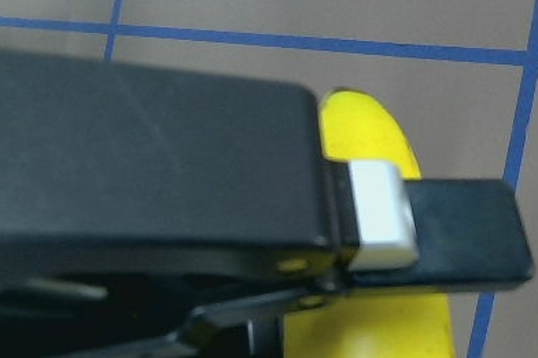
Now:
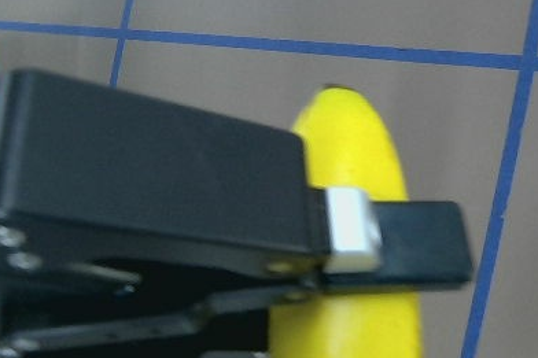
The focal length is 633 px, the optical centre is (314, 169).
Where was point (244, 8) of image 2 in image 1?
[239, 3]
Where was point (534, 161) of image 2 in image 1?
out of view
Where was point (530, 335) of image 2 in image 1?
[536, 340]
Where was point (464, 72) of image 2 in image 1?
[467, 68]
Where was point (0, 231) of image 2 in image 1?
moved
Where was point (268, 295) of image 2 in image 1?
moved
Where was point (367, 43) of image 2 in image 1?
[365, 38]
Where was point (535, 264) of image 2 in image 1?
out of view
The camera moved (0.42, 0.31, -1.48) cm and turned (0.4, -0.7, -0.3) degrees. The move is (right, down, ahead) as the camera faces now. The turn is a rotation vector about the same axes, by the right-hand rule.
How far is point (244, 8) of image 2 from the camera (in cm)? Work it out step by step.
Match in image 1: (239, 3)
Lens distortion: small
With the camera's turn undone = (239, 3) rotated by (-0.4, 0.7, 0.3) degrees = (248, 8)
Parallax in x = 248 - 244 = 4 px, too small to triangulate
Depth by eye: about 55.7 cm
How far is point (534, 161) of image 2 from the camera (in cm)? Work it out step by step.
Match in image 1: out of view, so can't triangulate
Depth by eye: about 41.7 cm
